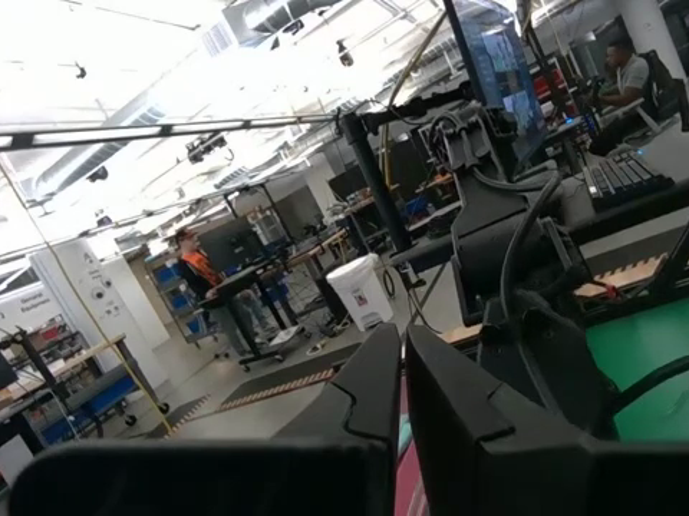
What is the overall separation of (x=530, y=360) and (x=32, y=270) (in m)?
5.81

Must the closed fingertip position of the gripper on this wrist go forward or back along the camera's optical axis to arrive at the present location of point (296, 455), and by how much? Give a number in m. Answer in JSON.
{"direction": "back", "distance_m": 0.074}

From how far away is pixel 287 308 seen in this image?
5082 millimetres

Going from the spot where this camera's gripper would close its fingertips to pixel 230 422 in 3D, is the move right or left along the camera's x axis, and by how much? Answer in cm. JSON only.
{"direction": "left", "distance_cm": 89.7}

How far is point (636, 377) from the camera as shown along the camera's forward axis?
21.29 inches

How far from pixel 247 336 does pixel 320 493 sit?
4.86 metres

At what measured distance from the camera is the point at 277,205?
5.44 meters

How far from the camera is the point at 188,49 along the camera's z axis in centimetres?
416.4

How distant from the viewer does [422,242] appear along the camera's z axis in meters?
1.22

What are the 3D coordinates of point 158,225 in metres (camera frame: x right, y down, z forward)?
(-2.180, -0.380, 5.536)

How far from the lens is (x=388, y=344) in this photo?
92 mm

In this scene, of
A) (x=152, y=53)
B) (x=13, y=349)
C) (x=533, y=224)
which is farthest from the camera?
(x=152, y=53)

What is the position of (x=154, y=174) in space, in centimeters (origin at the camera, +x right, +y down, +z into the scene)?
(-215.4, -95.3, 534.6)

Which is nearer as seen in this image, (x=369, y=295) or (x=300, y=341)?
(x=369, y=295)

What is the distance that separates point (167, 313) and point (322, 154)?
263.4 cm

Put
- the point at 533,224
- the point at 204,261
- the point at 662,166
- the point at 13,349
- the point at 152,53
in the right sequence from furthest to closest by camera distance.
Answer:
the point at 204,261 → the point at 152,53 → the point at 13,349 → the point at 662,166 → the point at 533,224

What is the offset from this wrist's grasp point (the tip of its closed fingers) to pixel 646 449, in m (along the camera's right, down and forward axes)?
(0.009, -0.006, -0.075)

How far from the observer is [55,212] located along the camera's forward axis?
4.99 m

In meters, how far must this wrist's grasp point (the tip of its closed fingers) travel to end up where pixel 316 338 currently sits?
4.64

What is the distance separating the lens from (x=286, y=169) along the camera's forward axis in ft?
18.01

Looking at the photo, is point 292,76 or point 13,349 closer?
point 13,349

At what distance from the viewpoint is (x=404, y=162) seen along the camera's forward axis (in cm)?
365.4

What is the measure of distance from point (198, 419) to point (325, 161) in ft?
10.18

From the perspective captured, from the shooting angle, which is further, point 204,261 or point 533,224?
point 204,261

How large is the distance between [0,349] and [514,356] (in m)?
3.57

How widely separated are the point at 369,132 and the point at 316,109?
4.33 m

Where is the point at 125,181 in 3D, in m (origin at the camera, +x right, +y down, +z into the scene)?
(-2.453, -0.862, 5.292)
